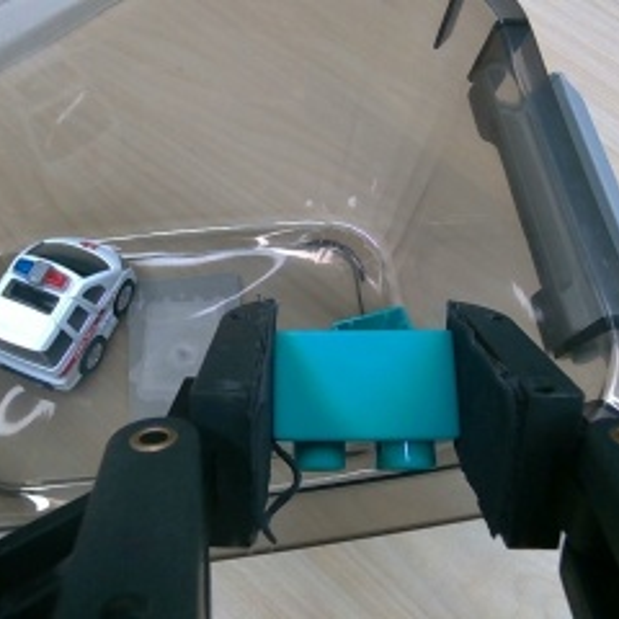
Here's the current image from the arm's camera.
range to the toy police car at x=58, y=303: 21.0 centimetres.
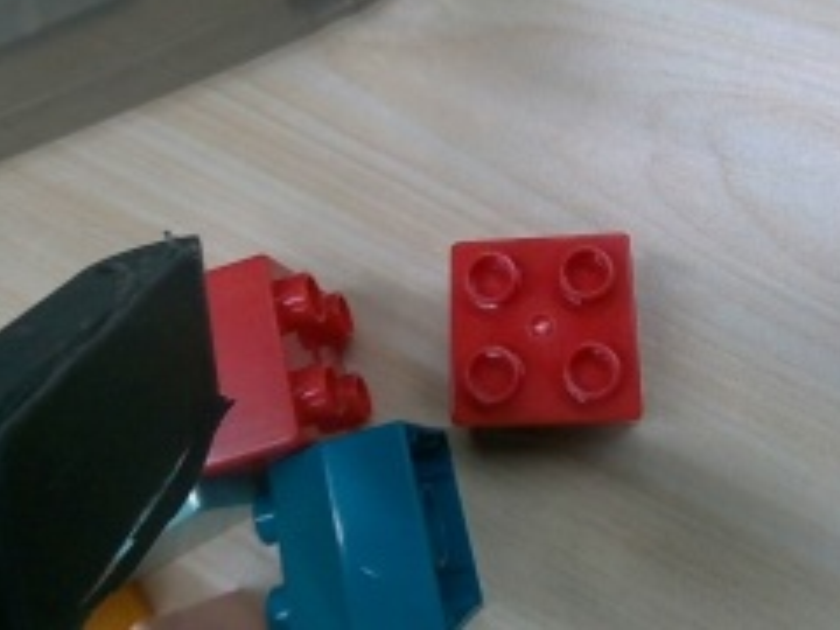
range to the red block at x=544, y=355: 12.8 centimetres.
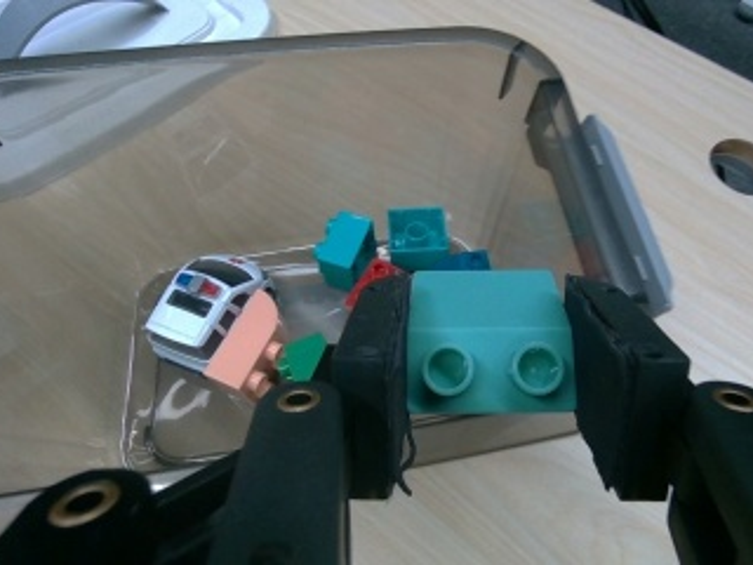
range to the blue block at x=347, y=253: 26.6 centimetres.
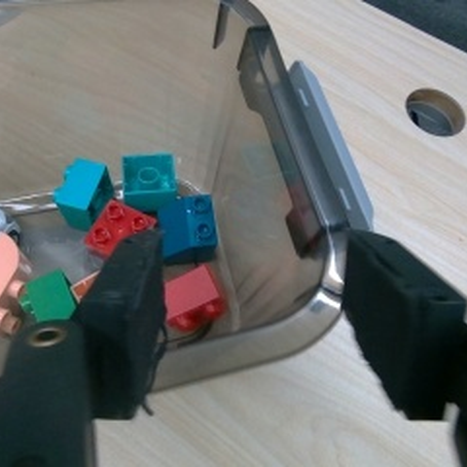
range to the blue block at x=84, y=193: 24.0 centimetres.
